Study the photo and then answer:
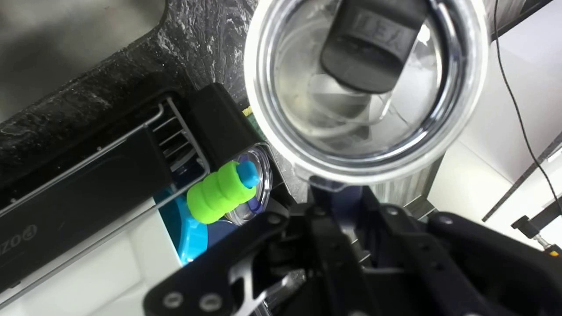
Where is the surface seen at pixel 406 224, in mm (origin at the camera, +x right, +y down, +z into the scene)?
(46, 24, 118)

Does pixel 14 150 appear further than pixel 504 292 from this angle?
Yes

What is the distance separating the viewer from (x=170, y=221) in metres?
0.286

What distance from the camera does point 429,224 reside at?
124mm

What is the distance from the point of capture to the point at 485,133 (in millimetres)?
3205

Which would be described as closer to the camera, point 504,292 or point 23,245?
point 504,292

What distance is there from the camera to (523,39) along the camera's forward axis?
2.388 metres

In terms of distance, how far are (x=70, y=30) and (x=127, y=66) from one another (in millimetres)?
111

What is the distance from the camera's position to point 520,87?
257.6 cm

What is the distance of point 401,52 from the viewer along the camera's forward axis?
0.105m

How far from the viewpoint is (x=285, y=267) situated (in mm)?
122

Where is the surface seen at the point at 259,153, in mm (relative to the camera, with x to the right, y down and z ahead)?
(-22, -6, 337)

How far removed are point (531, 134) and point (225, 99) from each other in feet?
10.443

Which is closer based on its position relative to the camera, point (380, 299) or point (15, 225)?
point (380, 299)

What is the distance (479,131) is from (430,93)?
3715mm

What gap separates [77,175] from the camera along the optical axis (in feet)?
1.081

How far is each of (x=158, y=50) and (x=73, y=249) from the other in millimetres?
219
